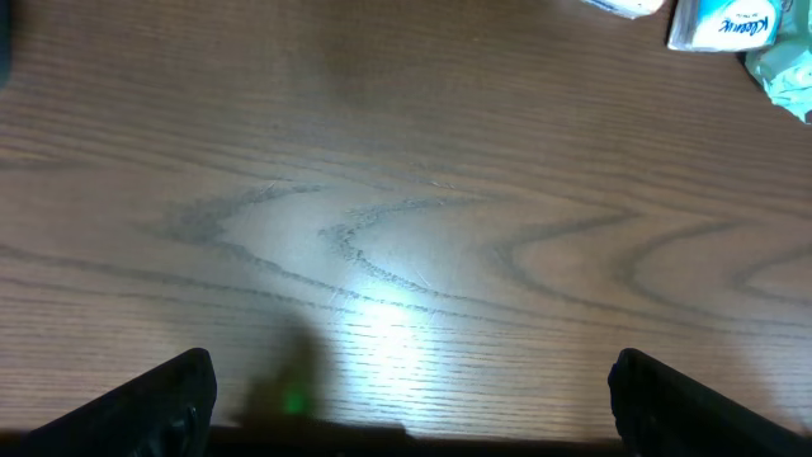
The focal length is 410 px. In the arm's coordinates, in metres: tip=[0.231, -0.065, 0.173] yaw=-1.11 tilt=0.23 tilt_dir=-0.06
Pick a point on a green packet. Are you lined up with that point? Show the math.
Green packet: at (779, 64)
Going straight down, the gripper lands at: (375, 208)
Error right in the picture ≈ 0.229 m
Error up in the picture ≈ 0.091 m
Picture right, in the arm's axes = (cos(yaw), sin(yaw)) = (cos(-1.11), sin(-1.11)) = (0.445, -0.896)
Picture up, in the arm's axes = (-sin(yaw), cos(yaw)) = (0.896, 0.445)
Move = error right · picture right + error up · picture up = 0.229 · (0.445, -0.896) + 0.091 · (0.896, 0.445) = (0.183, -0.165) m
Target = tip + move = (0.231, -0.065) + (0.183, -0.165) = (0.414, -0.230) m
Distance to move = √(0.183² + (-0.165)²) = 0.246 m
Lined up (within 0.02 m)? 0.246 ≥ 0.02, so no
